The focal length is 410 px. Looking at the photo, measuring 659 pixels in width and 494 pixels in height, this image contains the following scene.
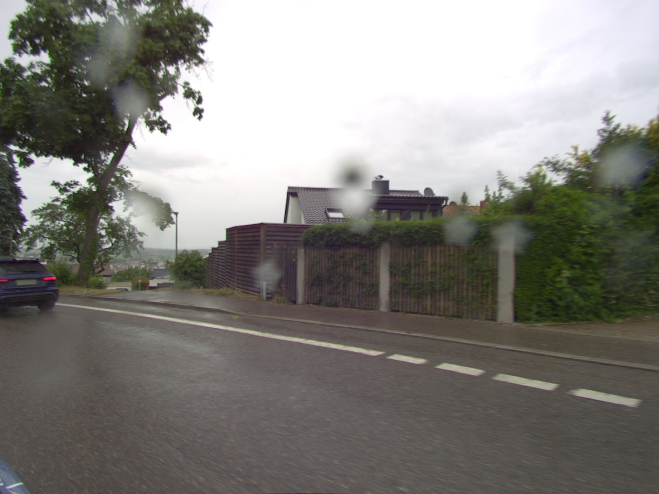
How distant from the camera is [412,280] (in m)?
8.63

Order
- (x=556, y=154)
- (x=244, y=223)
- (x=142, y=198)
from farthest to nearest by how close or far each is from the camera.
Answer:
(x=142, y=198)
(x=244, y=223)
(x=556, y=154)

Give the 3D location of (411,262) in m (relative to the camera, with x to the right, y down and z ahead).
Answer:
(1.70, 0.32, 8.66)

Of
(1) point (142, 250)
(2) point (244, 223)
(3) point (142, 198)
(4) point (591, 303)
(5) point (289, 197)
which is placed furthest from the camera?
(1) point (142, 250)

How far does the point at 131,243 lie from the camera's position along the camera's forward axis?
3488 cm

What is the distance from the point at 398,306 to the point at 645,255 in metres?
4.73

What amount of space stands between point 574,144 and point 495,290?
503 centimetres

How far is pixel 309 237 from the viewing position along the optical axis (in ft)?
33.5

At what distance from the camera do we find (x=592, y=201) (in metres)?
7.88

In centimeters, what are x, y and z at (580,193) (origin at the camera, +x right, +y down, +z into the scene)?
(472, -98, 803)

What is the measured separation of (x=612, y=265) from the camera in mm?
8021

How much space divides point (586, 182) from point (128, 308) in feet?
36.6

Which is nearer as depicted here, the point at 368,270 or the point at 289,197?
the point at 368,270

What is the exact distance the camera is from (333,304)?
32.5 ft

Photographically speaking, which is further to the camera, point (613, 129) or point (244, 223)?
point (244, 223)

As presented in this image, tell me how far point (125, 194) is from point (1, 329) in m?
10.5

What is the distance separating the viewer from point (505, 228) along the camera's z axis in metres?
7.49

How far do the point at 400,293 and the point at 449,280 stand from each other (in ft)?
3.70

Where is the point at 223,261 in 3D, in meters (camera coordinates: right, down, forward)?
(-4.08, 0.55, 15.55)

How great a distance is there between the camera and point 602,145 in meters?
9.74

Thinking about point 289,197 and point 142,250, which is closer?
point 289,197

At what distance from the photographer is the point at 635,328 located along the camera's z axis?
6.84m

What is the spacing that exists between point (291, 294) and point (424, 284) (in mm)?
3725
